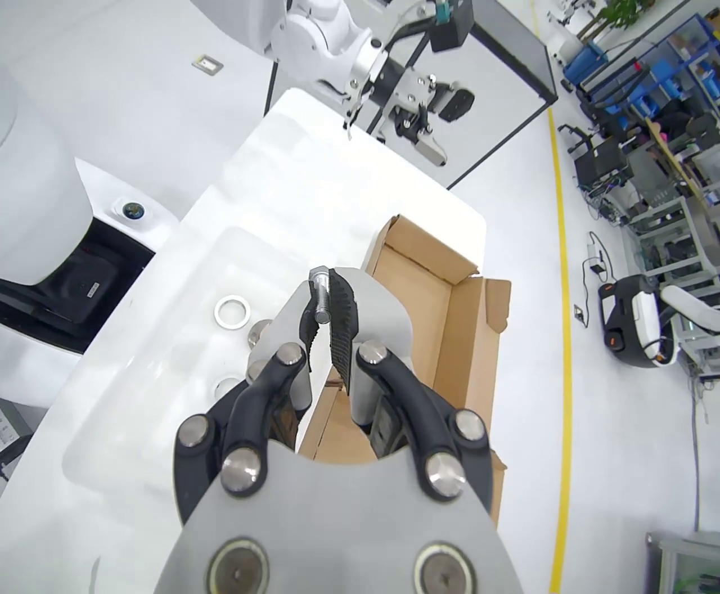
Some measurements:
The real-world distance between the spot at (80, 48) and the spot at (611, 554) is approximately 157.1 inches.
Relative to the camera, the steel bolt at pixel (319, 297) sits at a depth of 4.9 inches.
Checking the spot at (610, 48) against the spot at (611, 554), the one with less depth is the spot at (611, 554).
Measured in 3D, the distance from the steel bolt at pixel (319, 297) to the spot at (583, 475) is 91.2 inches.
From the viewpoint of this photo, the spot at (80, 48) is 43.8 inches away.
Relative to the camera, the spot at (61, 467) sits at a depth of 10.9 inches.
Relative to the camera, the spot at (86, 235) sits at a depth of 25.8 inches.
By my estimate, the spot at (184, 83) is 48.9 inches from the camera.
